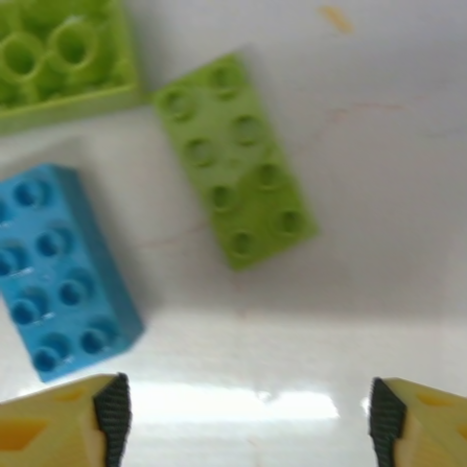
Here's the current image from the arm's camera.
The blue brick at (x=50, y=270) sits 3 in from the gripper's fingertips.
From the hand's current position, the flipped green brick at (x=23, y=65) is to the left.
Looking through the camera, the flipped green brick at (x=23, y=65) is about 5 in away.
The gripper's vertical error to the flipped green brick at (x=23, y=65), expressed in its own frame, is 3 in up.
